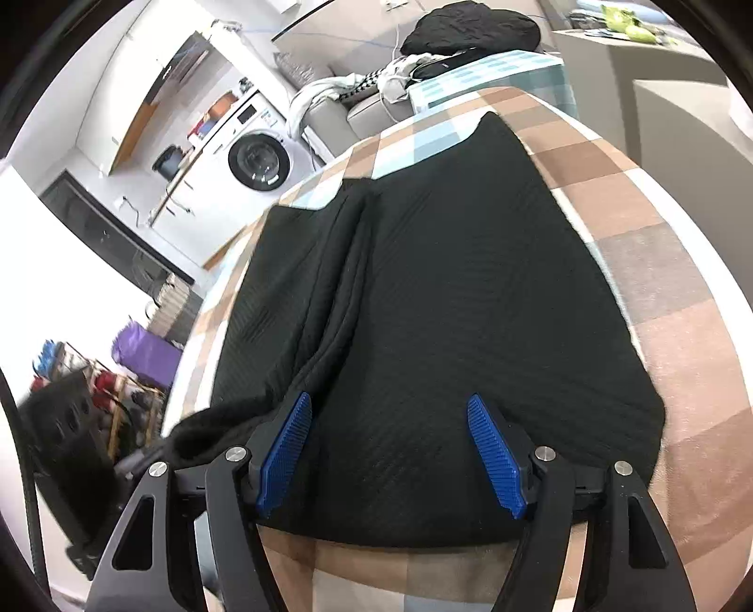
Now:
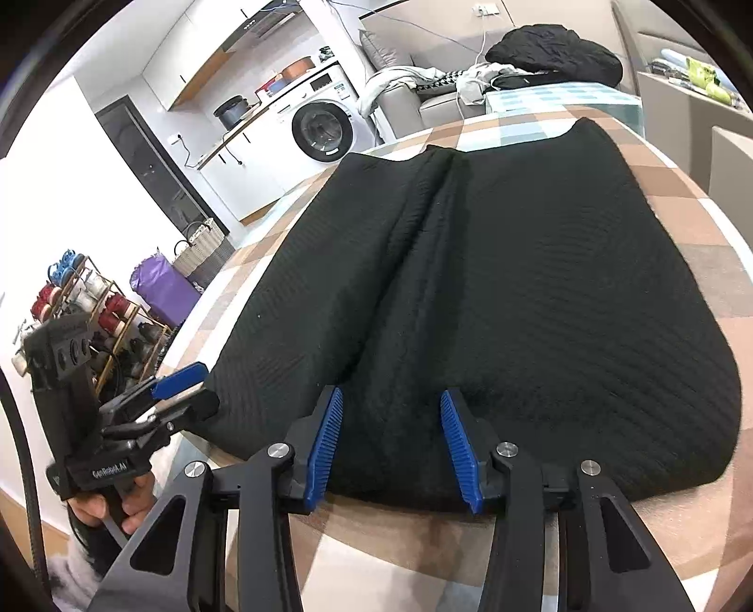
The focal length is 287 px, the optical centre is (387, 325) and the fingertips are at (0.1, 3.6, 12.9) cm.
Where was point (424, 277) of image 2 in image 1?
[345, 332]
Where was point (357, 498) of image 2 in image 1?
[335, 541]
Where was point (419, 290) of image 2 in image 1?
[342, 346]
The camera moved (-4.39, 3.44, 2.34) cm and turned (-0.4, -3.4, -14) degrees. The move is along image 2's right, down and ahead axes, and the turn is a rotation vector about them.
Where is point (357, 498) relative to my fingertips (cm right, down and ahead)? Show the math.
In image 1: (335, 541)
Lens distortion: too large to triangulate
Depth by eye ≈ 12.4 cm
Right of the camera ≈ -1.5 cm
Down from the camera ≈ 8.7 cm
Offset = (right, down, depth) − fingertips = (-1.5, 8.7, 12.4) − (0.1, 3.6, 12.9) = (-1.6, 5.1, -0.5) cm
Between the fingers? no
